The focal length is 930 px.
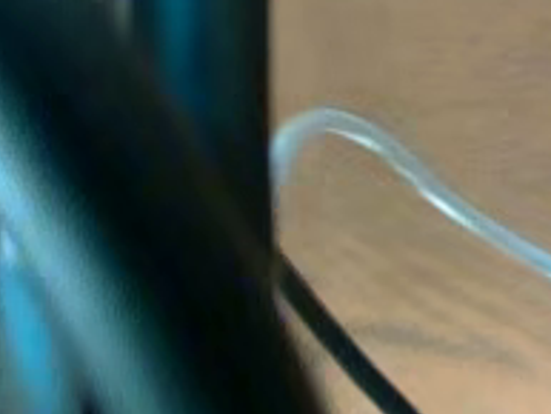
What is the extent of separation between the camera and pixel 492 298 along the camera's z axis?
0.321 metres

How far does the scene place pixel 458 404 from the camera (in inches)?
12.74

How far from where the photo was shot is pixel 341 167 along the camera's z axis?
16.44 inches

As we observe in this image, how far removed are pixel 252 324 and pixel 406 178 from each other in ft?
1.047

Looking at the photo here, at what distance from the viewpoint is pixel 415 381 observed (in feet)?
1.134

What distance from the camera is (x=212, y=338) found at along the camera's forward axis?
0.192ft

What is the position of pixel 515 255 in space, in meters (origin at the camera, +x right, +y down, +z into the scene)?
(0.076, 0.015, 0.317)

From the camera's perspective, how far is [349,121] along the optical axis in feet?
1.381

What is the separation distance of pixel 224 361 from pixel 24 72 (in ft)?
0.071

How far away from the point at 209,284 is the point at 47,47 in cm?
1.8

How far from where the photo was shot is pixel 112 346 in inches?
2.28

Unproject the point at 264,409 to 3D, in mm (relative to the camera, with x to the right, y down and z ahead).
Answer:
(-1, 13, 60)

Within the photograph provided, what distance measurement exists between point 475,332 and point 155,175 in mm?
279

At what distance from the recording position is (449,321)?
33.6 cm

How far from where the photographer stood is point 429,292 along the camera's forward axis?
0.349m

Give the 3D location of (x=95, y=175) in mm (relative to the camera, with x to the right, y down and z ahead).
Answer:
(-11, -2, 56)
